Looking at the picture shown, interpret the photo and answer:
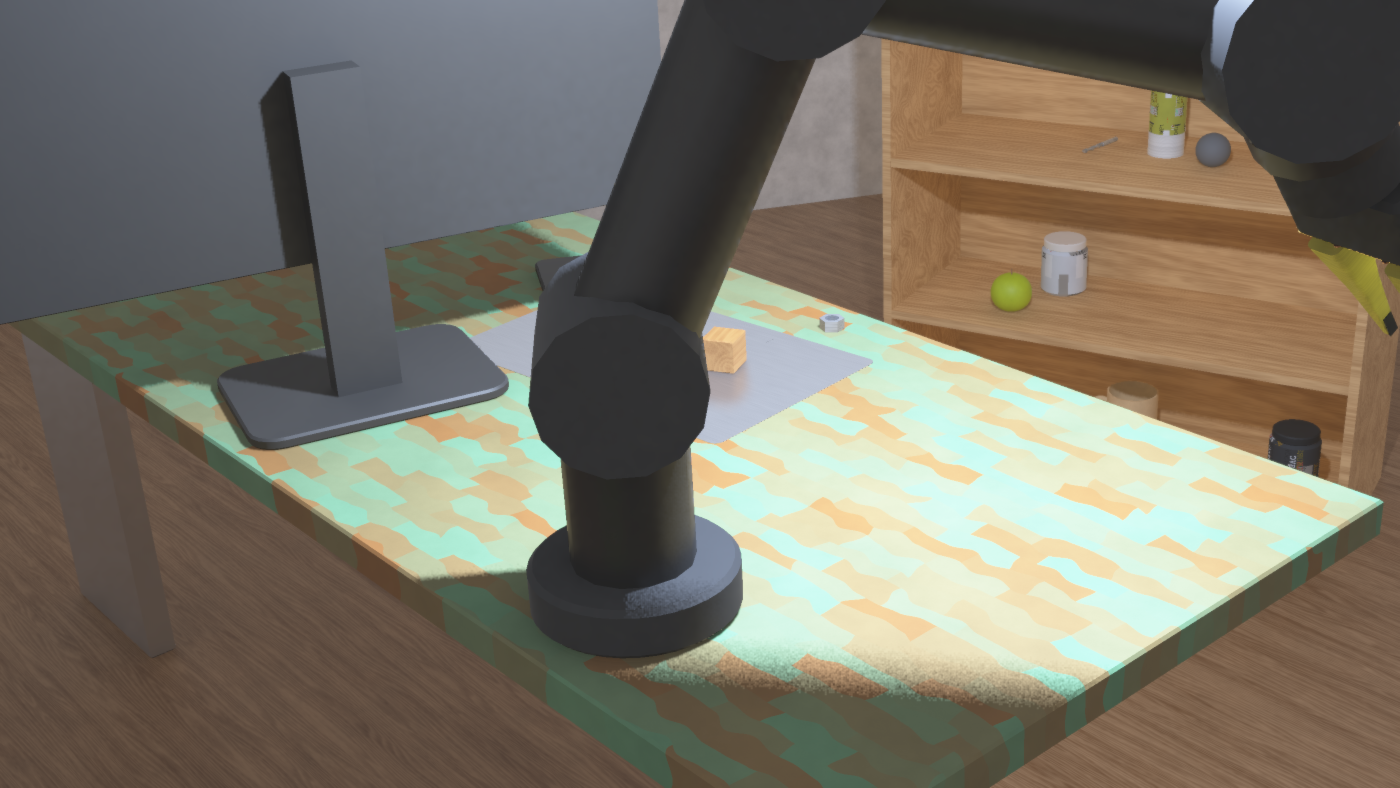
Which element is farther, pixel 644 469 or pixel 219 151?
pixel 219 151

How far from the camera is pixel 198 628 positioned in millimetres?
2844

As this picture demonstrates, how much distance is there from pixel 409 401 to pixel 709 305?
46.4 cm

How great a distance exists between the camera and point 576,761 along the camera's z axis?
2464mm

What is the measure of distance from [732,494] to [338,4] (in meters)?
0.492

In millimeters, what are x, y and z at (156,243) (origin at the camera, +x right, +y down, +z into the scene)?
(-425, -118, 1363)

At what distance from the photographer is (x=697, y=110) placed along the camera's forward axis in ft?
3.194

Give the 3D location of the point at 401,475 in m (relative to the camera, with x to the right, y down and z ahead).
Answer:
(-0.228, 0.062, 1.333)

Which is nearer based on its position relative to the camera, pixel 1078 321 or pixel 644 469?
pixel 644 469

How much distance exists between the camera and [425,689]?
2.648 meters

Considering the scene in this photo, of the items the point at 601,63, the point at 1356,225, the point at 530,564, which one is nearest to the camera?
the point at 1356,225

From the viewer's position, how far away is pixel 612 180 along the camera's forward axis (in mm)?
1516

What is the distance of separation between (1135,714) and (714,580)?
1566 millimetres

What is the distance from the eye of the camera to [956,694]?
1032mm

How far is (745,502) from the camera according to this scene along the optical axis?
1264 millimetres

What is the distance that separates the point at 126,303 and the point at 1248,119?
117.5 centimetres

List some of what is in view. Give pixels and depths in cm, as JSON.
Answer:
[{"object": "block", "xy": [725, 349], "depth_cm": 146.6}, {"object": "nut", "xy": [831, 323], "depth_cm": 154.2}]

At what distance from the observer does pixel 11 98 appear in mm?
1279
